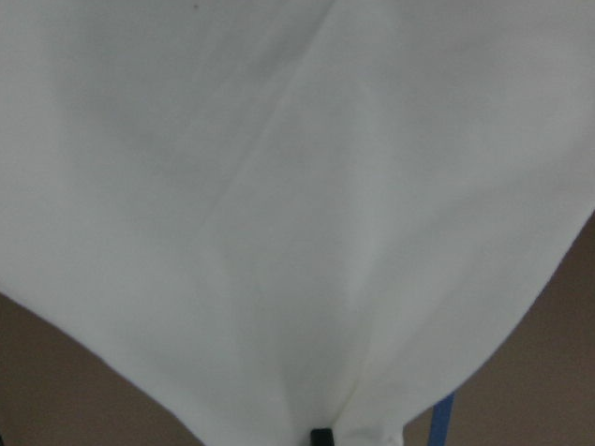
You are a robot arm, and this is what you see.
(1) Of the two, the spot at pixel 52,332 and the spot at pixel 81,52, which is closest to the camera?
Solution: The spot at pixel 81,52
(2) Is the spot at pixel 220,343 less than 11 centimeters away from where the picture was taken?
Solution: Nope
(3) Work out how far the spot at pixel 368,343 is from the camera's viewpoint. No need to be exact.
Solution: 17 centimeters
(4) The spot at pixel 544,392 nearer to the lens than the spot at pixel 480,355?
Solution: Nope
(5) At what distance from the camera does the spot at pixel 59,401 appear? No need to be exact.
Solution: 24 centimeters
